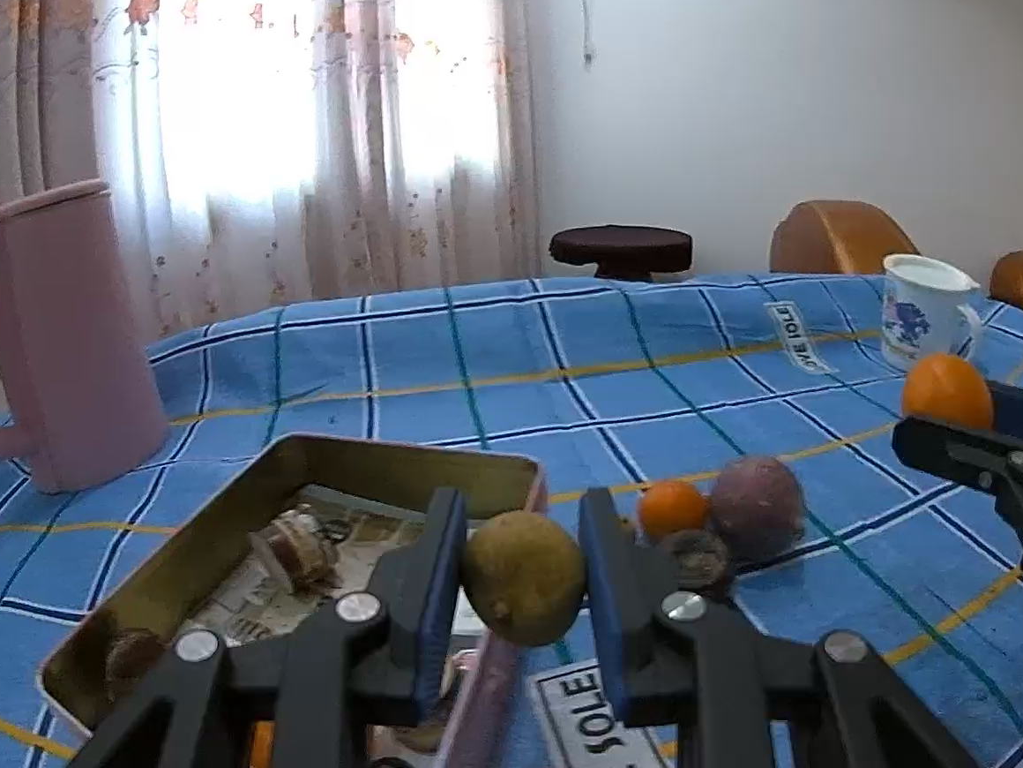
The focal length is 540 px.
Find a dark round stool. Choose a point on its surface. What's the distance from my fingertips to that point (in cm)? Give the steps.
Where the fingertips would meet: pixel (520, 509), depth ≈ 13.1 cm
Dark round stool: pixel (623, 252), depth ≈ 208.5 cm
Forward = object depth - fingertip depth = 208.5 - 13.1 = 195.4 cm
Right of the fingertips ≈ 40.3 cm
Down from the fingertips ≈ -49.6 cm
Distance = sqrt(forward^2 + right^2 + down^2) = sqrt(195.4^2 + 40.3^2 + (-49.6)^2) = 205.6 cm
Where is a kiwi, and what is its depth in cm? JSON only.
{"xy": [525, 572], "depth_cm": 9.8}
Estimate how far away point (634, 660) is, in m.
0.070
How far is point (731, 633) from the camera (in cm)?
7.0
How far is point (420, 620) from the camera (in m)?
0.075
